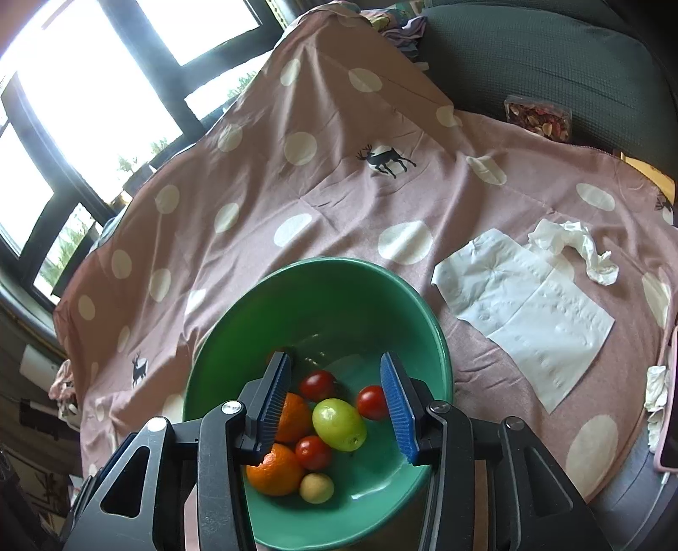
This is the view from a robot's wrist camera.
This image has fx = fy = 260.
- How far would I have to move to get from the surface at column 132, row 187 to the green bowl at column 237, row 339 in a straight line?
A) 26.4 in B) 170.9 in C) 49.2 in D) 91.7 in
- C
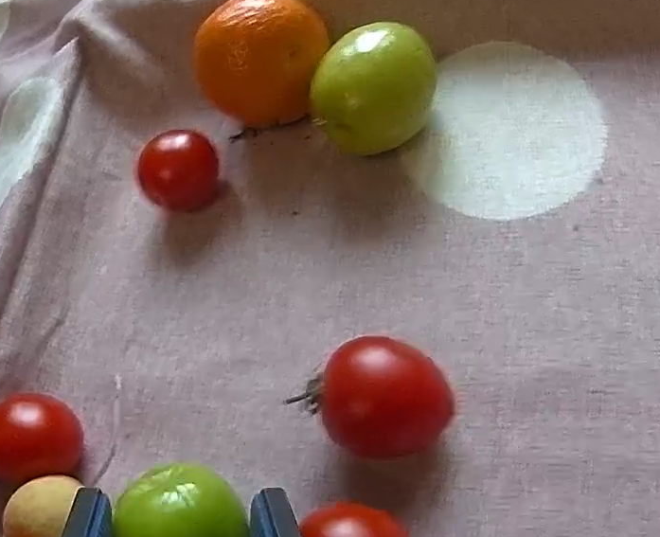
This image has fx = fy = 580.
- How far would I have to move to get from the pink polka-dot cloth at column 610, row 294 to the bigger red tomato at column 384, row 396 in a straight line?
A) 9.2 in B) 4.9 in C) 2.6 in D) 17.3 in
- C
